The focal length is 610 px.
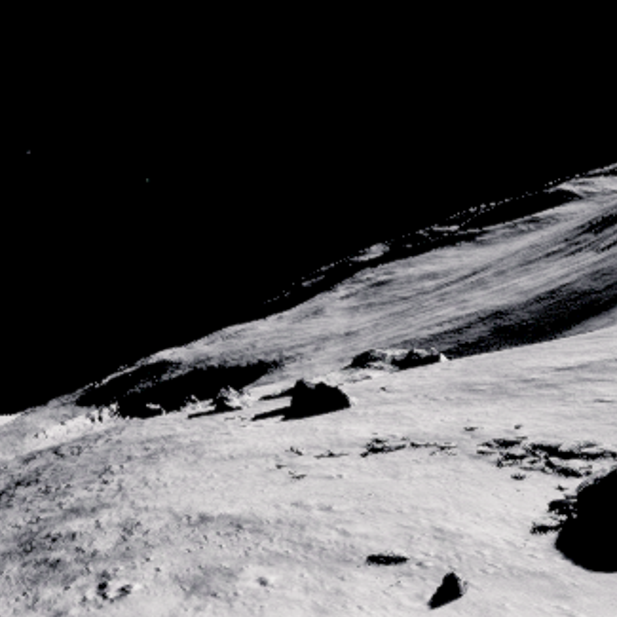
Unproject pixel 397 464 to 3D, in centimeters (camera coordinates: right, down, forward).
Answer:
(396, 734, 2942)

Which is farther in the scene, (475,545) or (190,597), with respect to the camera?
(475,545)

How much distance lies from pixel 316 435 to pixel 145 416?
44.5 metres

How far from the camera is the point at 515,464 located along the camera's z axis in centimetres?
2828

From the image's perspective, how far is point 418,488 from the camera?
24.7 metres

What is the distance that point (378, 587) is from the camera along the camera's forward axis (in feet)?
49.9

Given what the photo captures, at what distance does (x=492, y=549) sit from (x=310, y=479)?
37.7 feet

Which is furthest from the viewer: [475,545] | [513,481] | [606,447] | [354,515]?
[606,447]

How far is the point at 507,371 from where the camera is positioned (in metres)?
53.8

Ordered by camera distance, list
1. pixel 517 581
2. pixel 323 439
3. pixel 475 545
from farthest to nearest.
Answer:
1. pixel 323 439
2. pixel 475 545
3. pixel 517 581

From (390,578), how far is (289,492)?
1074cm

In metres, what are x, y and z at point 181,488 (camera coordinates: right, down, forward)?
(-6.41, 8.92, 29.66)

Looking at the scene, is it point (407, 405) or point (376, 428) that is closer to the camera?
point (376, 428)

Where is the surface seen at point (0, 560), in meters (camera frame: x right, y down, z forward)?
(-13.50, 11.07, 25.55)

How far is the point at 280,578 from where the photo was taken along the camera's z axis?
1654cm

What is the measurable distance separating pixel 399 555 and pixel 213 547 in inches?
258

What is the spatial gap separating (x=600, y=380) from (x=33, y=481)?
43.7 m

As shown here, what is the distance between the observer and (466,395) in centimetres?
4626

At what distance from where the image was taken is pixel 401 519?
20.8 m

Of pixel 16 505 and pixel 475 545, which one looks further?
pixel 16 505

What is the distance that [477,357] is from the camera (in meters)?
68.7

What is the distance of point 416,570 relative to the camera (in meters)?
16.1

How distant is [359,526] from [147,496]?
13538mm
